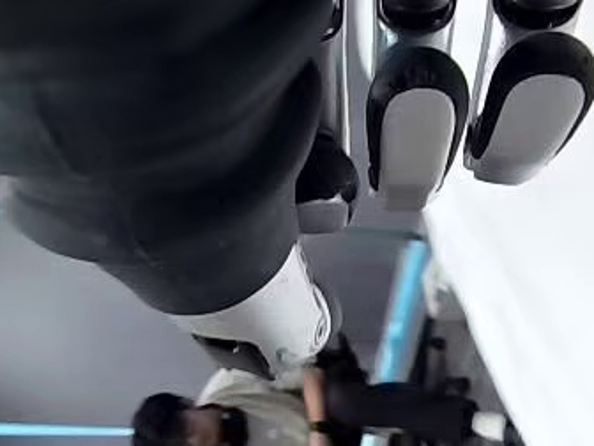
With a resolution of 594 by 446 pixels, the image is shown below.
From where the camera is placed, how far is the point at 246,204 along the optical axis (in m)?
0.081

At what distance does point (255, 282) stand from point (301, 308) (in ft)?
0.256

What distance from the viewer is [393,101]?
106 mm

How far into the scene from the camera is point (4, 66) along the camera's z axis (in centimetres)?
5.5

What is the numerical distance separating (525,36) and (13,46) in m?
0.089

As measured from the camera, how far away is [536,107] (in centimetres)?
10.7

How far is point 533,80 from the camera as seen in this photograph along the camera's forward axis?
0.339ft

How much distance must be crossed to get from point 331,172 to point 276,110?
0.199 ft

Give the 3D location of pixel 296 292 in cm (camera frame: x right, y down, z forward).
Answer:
(0.0, 2.3, 17.4)

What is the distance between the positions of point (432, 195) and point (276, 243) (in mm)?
42

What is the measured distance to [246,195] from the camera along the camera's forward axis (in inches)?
3.16

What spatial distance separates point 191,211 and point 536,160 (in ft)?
0.269

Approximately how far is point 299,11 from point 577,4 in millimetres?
64

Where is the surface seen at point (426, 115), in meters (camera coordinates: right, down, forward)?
(0.026, -0.021, 0.107)

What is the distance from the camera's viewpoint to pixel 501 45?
0.107 meters

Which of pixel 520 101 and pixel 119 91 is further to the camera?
pixel 520 101

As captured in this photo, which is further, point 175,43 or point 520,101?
point 520,101

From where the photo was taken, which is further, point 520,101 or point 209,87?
point 520,101

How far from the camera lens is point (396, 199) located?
0.130 meters

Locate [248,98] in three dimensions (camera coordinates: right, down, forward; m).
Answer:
(-0.006, -0.015, 0.066)

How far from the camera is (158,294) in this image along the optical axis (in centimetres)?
11.0
